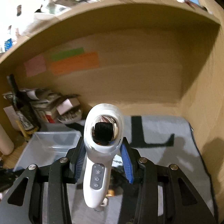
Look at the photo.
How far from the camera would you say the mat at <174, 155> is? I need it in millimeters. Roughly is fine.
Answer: 252 millimeters
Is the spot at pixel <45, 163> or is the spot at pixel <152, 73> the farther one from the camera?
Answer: the spot at pixel <152, 73>
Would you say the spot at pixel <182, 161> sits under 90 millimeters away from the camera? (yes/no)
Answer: no
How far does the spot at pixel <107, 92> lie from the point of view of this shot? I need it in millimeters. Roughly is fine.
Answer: 434 millimeters
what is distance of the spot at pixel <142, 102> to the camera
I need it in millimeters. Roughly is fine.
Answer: 449 millimeters
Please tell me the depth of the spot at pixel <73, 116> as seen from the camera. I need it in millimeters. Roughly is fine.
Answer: 395 millimeters
